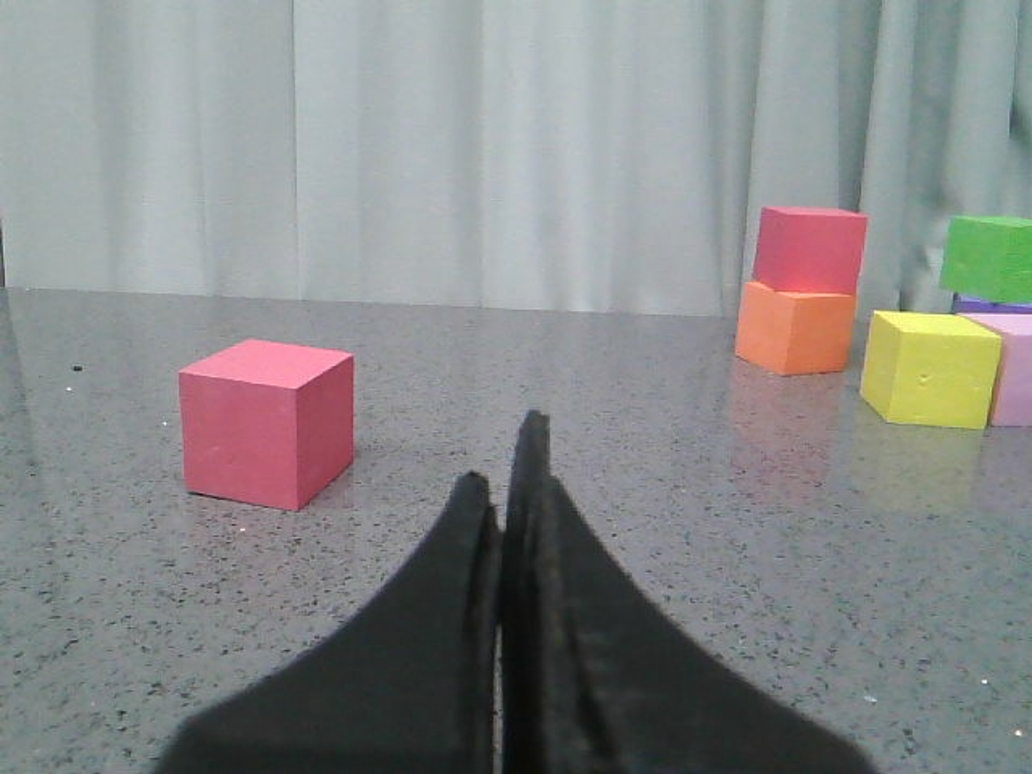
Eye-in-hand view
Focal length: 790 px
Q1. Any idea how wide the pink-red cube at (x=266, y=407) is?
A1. I'd put it at 8.0 cm.

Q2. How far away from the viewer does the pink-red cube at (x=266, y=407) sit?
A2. Approximately 35.7 cm.

